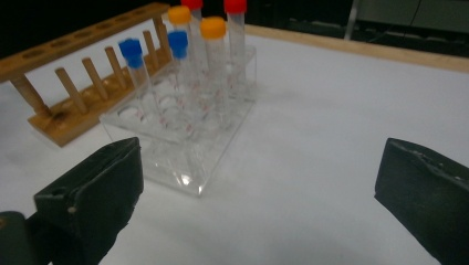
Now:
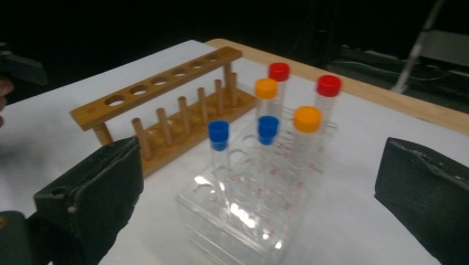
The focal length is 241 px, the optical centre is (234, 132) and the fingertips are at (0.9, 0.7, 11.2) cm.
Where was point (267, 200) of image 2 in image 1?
[188, 109]
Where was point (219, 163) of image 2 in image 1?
[140, 83]
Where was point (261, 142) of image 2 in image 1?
[174, 56]
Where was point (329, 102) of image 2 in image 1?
[236, 18]
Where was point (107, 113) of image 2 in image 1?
[26, 64]
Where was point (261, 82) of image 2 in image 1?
[174, 9]
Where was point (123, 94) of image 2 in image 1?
[43, 48]
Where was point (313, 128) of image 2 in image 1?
[219, 34]
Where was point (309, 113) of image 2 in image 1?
[212, 21]
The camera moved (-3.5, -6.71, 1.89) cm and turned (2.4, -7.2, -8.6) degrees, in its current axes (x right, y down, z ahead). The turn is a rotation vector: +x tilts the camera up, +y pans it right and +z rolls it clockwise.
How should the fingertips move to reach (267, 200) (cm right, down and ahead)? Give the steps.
Same point in image 1: (188, 109)
Lens distortion: small
Corrected for the turn = (188, 109) rotated by (-2.4, 7.2, 8.6) degrees = (222, 115)
Parallax in y = 115 - 200 = -85 px
Pixels from centre = 115 - 132 = -17 px
Depth = (focal length * move down - pixels from centre * move ahead) / parallax = (241 * (-6.71) - (-17) * 1.89) / (-85) = (-1617.11 - (-32.13)) / (-85) = -1584.98 / (-85) = 18.6 cm
Right of the camera = (x - centre x) * depth / focal length = (267 - 234) * 18.6 / 241 = 2.5 cm
Down from the camera = (y - centre y) * depth / focal length = (200 - 132) * 18.6 / 241 = 5.2 cm
From the fingertips = (right, down, depth) - fingertips = (2.5, 5.2, 18.6) - (0.9, 0.7, 11.2) = (1.6, 4.5, 7.4) cm
Between the fingers? no
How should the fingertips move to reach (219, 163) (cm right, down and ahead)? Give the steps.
Same point in image 1: (140, 83)
Lens distortion: small
Corrected for the turn = (140, 83) rotated by (-2.4, 7.2, 8.6) degrees = (181, 84)
Parallax in y = 84 - 163 = -79 px
Pixels from centre = 84 - 132 = -48 px
Depth = (focal length * move down - pixels from centre * move ahead) / parallax = (241 * (-6.71) - (-48) * 1.89) / (-79) = (-1617.11 - (-90.72)) / (-79) = -1526.39 / (-79) = 19.3 cm
Right of the camera = (x - centre x) * depth / focal length = (219 - 234) * 19.3 / 241 = -1.2 cm
Down from the camera = (y - centre y) * depth / focal length = (163 - 132) * 19.3 / 241 = 2.5 cm
From the fingertips = (right, down, depth) - fingertips = (-1.2, 2.5, 19.3) - (0.9, 0.7, 11.2) = (-2.1, 1.8, 8.1) cm
Between the fingers? no
